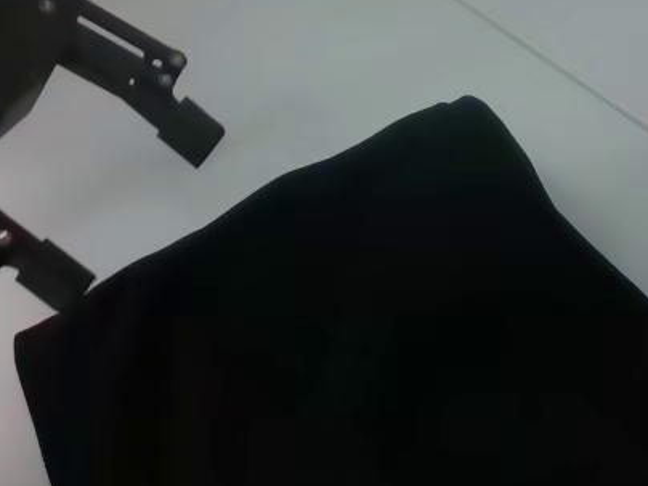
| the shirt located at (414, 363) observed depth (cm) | 36.7 |
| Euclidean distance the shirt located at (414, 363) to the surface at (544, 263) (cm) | 7.3 |
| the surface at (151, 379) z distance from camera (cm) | 37.5 |
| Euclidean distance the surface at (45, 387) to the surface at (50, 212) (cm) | 10.8 |
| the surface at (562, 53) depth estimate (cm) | 51.0 |
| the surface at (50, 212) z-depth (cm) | 46.3 |
